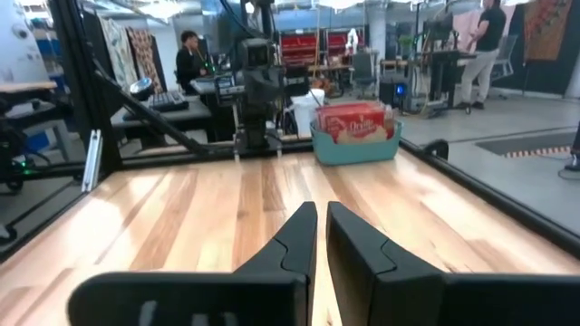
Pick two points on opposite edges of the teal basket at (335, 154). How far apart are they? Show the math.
Real size ≈ 19.0 cm
Edges: (314, 146), (399, 141)
Size in the image = √((399 - 314)² + (146 - 141)²) = 85 px
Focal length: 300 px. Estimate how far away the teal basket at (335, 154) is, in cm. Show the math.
Depth = focal length × real size / size in the image = 300 × 19.0 / 85 = 67.1 cm
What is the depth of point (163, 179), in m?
0.65
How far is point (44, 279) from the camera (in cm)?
36.6
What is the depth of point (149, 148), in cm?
83.1
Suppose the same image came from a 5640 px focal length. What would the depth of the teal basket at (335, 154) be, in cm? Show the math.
Depth = focal length × real size / size in the image = 5640 × 19.0 / 85 = 1260.7 cm
